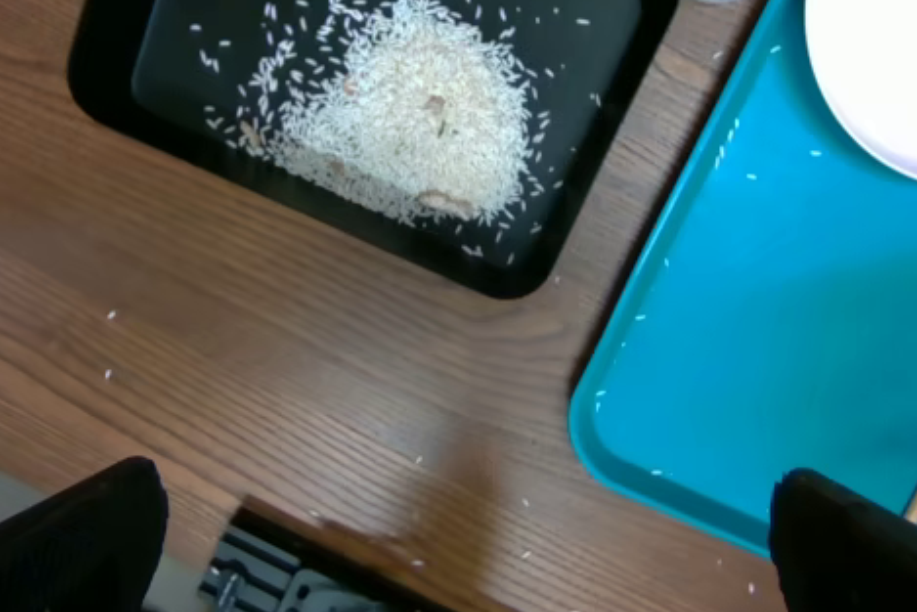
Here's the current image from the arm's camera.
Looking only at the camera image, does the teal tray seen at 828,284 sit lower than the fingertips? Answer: No.
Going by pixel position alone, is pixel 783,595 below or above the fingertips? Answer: Pixel 783,595 appears below the fingertips in the 2D image.
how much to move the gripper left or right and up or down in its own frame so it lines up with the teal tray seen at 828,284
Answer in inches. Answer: In the gripper frame, pointing the fingers straight at the teal tray seen at 828,284 calls for a shift of 7.8in to the right and 3.5in down.
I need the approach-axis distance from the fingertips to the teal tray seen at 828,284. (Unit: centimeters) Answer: The teal tray seen at 828,284 is 24.0cm ahead.
